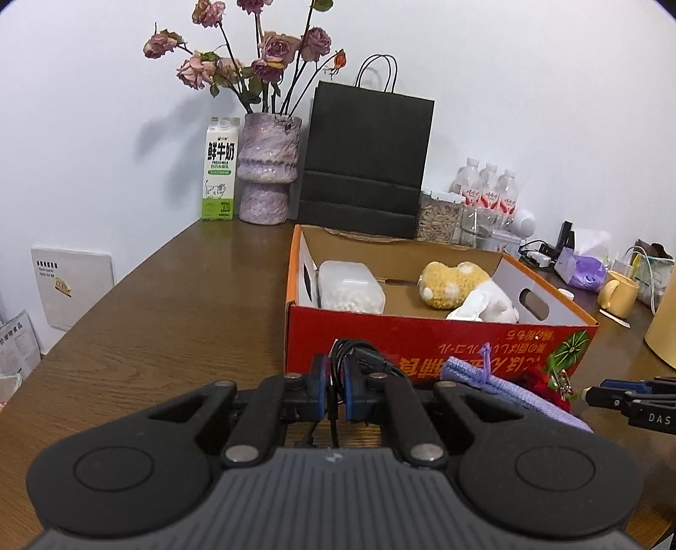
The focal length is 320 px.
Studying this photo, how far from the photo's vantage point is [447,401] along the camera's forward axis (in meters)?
0.081

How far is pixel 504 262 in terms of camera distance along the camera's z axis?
45.4cm

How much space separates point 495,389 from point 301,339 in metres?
0.138

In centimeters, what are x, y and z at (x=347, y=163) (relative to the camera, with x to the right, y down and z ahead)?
(2.5, -25.0, 63.1)

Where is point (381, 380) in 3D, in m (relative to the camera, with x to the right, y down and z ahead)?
(0.015, 0.032, 0.101)

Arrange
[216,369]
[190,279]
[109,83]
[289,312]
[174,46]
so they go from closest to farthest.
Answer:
[289,312] → [216,369] → [190,279] → [174,46] → [109,83]

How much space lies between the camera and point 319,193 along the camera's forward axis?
0.650 meters

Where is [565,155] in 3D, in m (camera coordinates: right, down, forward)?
(0.703, -0.392, 0.723)

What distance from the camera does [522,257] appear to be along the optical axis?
0.758 meters

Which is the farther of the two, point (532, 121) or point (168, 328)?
point (532, 121)

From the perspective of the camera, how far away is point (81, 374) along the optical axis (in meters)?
0.197

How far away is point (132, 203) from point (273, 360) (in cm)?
74.9

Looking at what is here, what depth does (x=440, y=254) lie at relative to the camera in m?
0.452

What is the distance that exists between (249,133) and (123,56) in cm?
52.1

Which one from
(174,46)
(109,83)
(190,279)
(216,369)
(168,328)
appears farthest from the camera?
(109,83)

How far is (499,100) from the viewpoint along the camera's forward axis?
26.18 inches

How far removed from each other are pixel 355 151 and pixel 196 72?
36.0 cm

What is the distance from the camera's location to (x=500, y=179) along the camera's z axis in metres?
0.742

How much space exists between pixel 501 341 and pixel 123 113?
967 mm

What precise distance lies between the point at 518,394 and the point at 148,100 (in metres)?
0.939

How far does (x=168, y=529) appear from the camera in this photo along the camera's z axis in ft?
0.111

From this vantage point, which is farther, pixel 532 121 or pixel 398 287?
pixel 532 121

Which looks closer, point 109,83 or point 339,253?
point 339,253
